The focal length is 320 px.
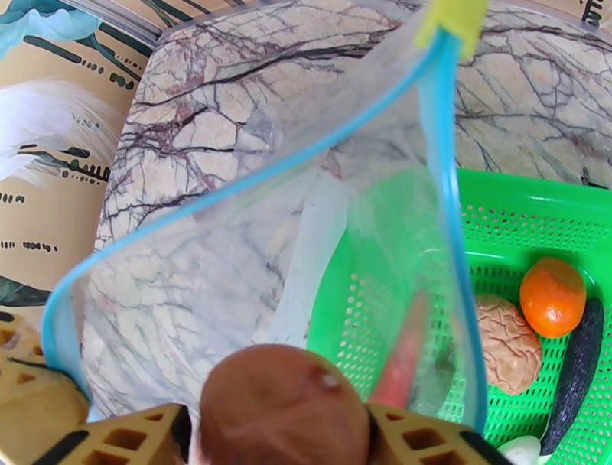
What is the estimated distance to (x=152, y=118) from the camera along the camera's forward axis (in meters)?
0.441

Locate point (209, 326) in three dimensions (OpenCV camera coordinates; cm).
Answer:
(-9.3, 10.9, 37.4)

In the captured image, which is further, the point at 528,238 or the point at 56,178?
the point at 56,178

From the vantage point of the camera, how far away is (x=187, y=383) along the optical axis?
39.3cm

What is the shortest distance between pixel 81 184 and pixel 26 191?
11.5 cm

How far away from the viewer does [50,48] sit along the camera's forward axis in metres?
0.359

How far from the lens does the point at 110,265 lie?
0.497 meters

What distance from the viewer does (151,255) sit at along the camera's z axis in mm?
431

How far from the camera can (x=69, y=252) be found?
0.492 meters

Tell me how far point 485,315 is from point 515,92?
0.616 ft

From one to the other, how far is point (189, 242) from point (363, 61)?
0.288 meters

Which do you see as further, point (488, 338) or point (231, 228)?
point (231, 228)

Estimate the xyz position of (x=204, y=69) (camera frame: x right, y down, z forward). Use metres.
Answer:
(-0.110, -0.225, 0.381)

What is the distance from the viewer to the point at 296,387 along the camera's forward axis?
0.236 feet

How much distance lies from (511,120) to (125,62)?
0.626 metres

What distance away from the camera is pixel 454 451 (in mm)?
53

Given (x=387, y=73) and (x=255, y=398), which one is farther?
(x=387, y=73)

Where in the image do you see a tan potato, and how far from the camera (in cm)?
[284, 398], 7.0 cm
